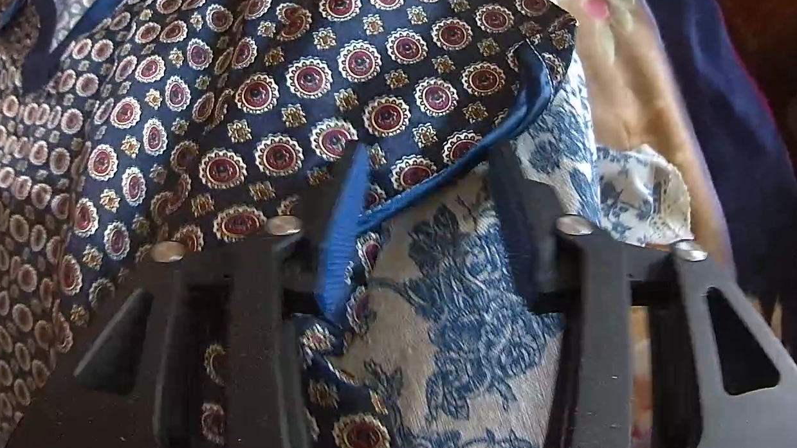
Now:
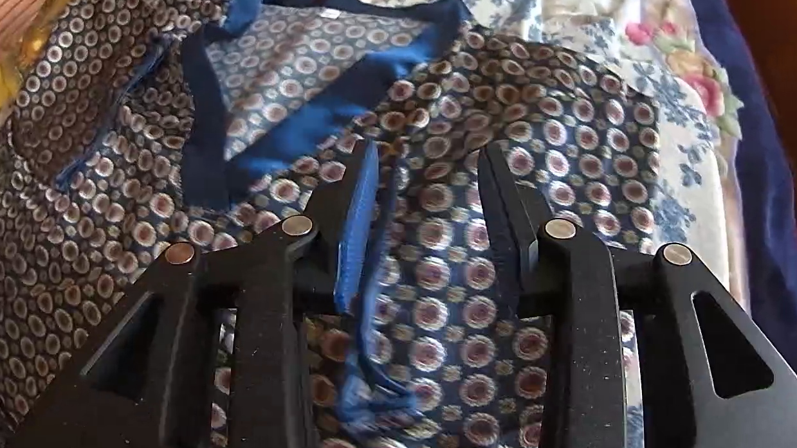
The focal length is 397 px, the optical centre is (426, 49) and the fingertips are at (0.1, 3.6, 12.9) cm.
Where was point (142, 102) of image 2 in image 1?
[8, 40]
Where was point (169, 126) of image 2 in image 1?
[22, 47]
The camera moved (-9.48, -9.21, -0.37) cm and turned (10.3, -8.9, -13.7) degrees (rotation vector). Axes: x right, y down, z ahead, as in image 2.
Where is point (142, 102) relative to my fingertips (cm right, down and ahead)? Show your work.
In image 1: (8, 40)
Lens distortion: too large to triangulate
Depth ≈ 24.9 cm
Right of the camera ≈ -22.2 cm
Down from the camera ≈ 4.2 cm
From the fingertips = (right, down, depth) − fingertips = (-22.2, 4.2, 24.9) − (0.1, 3.6, 12.9) = (-22.3, 0.6, 12.0) cm
Between the fingers? no
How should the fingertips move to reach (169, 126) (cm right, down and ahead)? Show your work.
In image 1: (22, 47)
Lens distortion: too large to triangulate
Depth ≈ 23.7 cm
Right of the camera ≈ -18.5 cm
Down from the camera ≈ 5.5 cm
From the fingertips = (right, down, depth) − fingertips = (-18.5, 5.5, 23.7) − (0.1, 3.6, 12.9) = (-18.6, 1.9, 10.8) cm
Between the fingers? no
